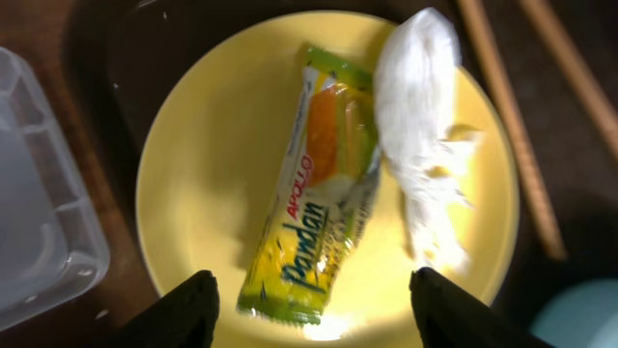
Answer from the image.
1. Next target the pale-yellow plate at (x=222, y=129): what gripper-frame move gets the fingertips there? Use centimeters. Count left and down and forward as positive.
+4.5, -2.2, +8.4
